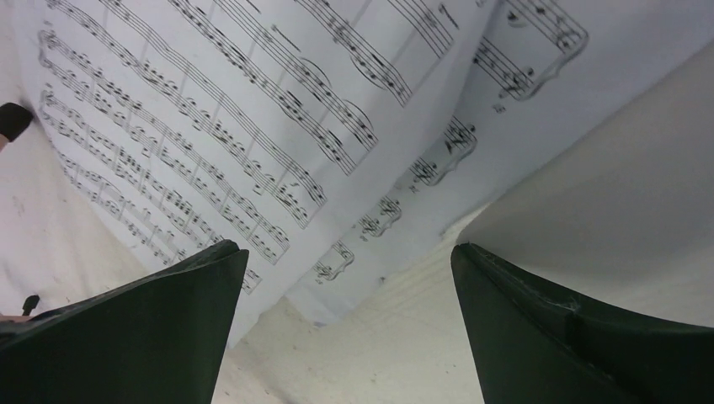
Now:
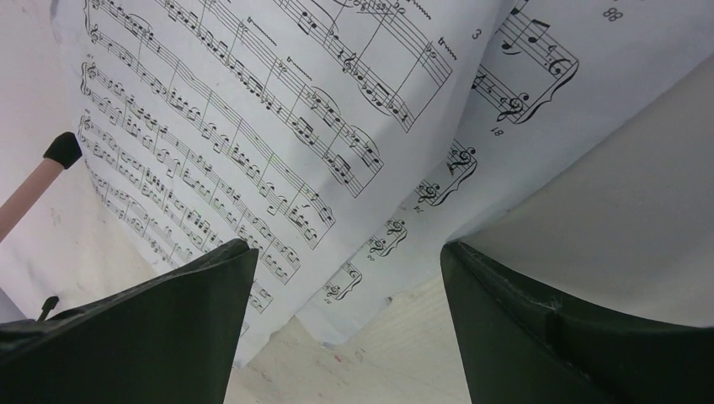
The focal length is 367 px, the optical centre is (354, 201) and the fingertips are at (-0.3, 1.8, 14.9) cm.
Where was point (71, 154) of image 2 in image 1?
[17, 126]
